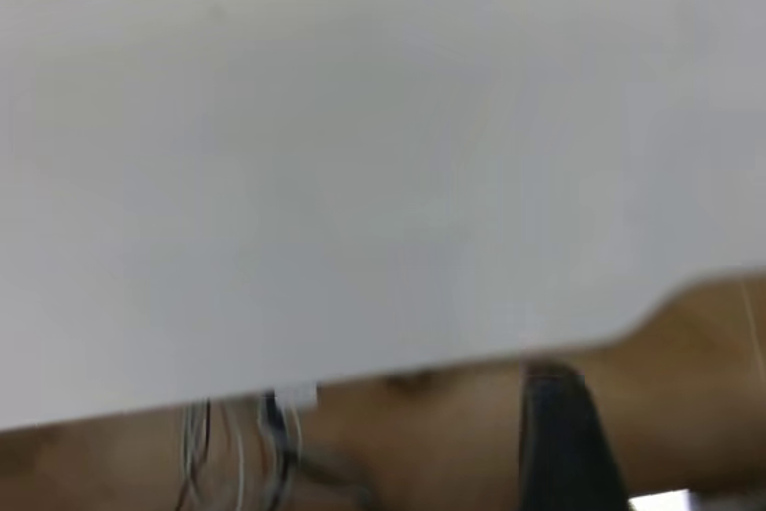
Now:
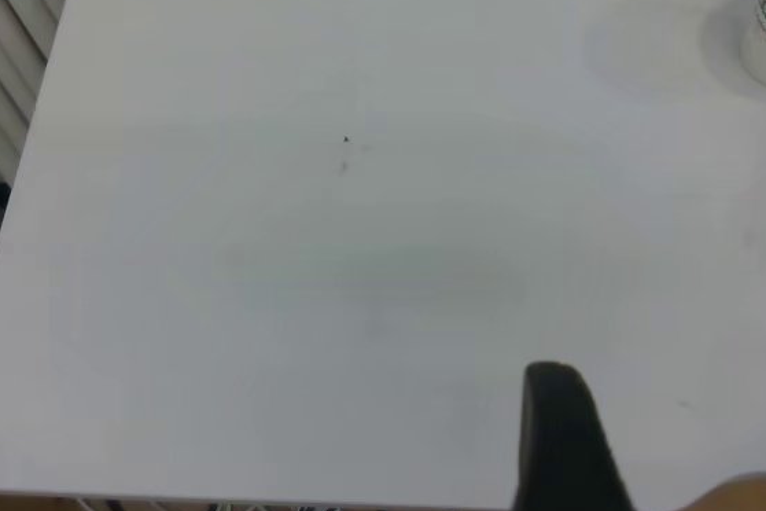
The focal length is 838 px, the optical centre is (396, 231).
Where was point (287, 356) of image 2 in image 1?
[209, 251]
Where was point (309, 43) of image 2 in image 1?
out of view
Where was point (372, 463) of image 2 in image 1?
[319, 345]
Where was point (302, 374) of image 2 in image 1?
[229, 267]
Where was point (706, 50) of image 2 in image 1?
out of view
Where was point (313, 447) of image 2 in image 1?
[255, 340]
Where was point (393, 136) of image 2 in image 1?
out of view
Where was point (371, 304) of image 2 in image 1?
[288, 180]
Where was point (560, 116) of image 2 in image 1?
out of view
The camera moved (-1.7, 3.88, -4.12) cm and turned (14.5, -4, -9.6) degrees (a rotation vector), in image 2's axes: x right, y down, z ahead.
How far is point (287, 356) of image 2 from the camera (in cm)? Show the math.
In image 1: (209, 251)
Lens distortion: small
With the camera's turn undone = (209, 251) rotated by (-14.5, 4, 9.6) degrees = (246, 439)
Shift in y = 439 - 356 = 83 px
Pixels from centre = 439 - 231 = 208 px
Depth = (focal length × move down - pixels from centre × move ahead) / shift = (838 × 3.88 - 208 × (-4.12)) / 83 = (3251.44 - (-856.96)) / 83 = 4108.4 / 83 = 49.5 cm
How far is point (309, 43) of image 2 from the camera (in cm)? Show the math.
In image 1: out of view, so can't triangulate
Estimated depth ≈ 59.7 cm
